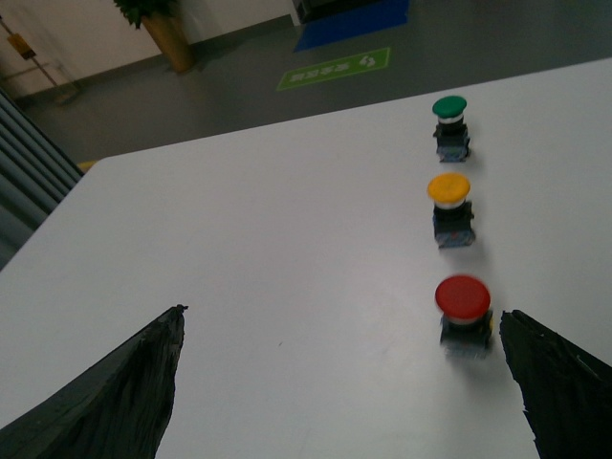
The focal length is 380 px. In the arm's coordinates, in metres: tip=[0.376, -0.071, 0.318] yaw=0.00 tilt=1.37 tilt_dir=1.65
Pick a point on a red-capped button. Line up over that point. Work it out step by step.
Red-capped button: at (462, 296)
Going straight down, the gripper lands: below the picture
Gap right in the picture ≈ 0.052 m
Gap up in the picture ≈ 0.120 m
Picture right, in the arm's axes = (cos(yaw), sin(yaw)) = (cos(0.00), sin(0.00)) = (1.000, 0.000)
Picture up, in the arm's axes = (-sin(yaw), cos(yaw)) = (0.000, 1.000)
Move = gap right × picture right + gap up × picture up = 0.052 × (1.000, 0.000) + 0.120 × (0.000, 1.000) = (0.052, 0.120) m
Goal = tip + move = (0.376, -0.071) + (0.052, 0.120) = (0.428, 0.049) m
Length of the move = √(0.052² + 0.120²) = 0.131 m
Lined up to begin with (within 0.02 m)? 0.131 ≥ 0.02, so no
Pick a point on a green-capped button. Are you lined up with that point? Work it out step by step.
Green-capped button: at (449, 107)
Going straight down, the gripper lands: below the picture
Gap right in the picture ≈ 0.110 m
Gap up in the picture ≈ 0.367 m
Picture right, in the arm's axes = (cos(yaw), sin(yaw)) = (cos(0.00), sin(0.00)) = (1.000, 0.000)
Picture up, in the arm's axes = (-sin(yaw), cos(yaw)) = (0.000, 1.000)
Move = gap right × picture right + gap up × picture up = 0.110 × (1.000, 0.000) + 0.367 × (0.000, 1.000) = (0.110, 0.367) m
Goal = tip + move = (0.376, -0.071) + (0.110, 0.367) = (0.486, 0.296) m
Length of the move = √(0.110² + 0.367²) = 0.383 m
Lined up (within 0.02 m)? 0.383 ≥ 0.02, so no
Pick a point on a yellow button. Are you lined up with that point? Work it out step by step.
Yellow button: at (449, 188)
Going straight down, the gripper lands: below the picture
Gap right in the picture ≈ 0.075 m
Gap up in the picture ≈ 0.239 m
Picture right, in the arm's axes = (cos(yaw), sin(yaw)) = (cos(0.00), sin(0.00)) = (1.000, 0.000)
Picture up, in the arm's axes = (-sin(yaw), cos(yaw)) = (0.000, 1.000)
Move = gap right × picture right + gap up × picture up = 0.075 × (1.000, 0.000) + 0.239 × (0.000, 1.000) = (0.075, 0.239) m
Goal = tip + move = (0.376, -0.071) + (0.075, 0.239) = (0.451, 0.168) m
Length of the move = √(0.075² + 0.239²) = 0.250 m
Lined up (within 0.02 m)? 0.250 ≥ 0.02, so no
